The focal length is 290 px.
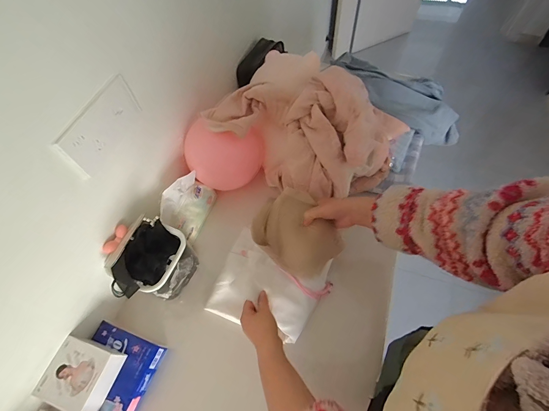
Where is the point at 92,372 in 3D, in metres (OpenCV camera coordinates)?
(-0.332, 0.305, 0.527)

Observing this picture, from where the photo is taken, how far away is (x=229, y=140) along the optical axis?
2.318ft

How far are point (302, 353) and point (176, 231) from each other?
1.584ft

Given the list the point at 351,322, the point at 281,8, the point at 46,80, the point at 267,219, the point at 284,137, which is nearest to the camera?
the point at 267,219

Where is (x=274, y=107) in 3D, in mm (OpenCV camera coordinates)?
(0, -241, 711)

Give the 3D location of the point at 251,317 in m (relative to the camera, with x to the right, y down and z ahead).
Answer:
(-0.043, 0.214, 0.549)

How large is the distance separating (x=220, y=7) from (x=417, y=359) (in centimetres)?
168.5

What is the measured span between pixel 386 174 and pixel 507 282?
0.42m

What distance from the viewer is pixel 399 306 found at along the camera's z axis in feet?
2.13

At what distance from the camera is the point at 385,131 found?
30.17 inches

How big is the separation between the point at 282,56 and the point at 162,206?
0.53 metres

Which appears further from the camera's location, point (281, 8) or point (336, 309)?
point (281, 8)

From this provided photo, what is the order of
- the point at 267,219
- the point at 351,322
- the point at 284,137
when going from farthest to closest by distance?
the point at 351,322 → the point at 284,137 → the point at 267,219

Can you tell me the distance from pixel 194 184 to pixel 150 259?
9.92 inches

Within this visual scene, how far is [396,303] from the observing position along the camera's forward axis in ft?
2.14

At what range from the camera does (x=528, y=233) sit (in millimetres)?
329

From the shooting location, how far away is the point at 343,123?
25.16 inches

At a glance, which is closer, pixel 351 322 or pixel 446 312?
pixel 446 312

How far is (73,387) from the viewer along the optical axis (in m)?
0.52

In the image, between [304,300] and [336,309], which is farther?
[336,309]

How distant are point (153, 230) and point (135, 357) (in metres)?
0.26

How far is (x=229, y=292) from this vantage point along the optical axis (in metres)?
0.67

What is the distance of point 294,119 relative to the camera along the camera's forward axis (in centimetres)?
66.9
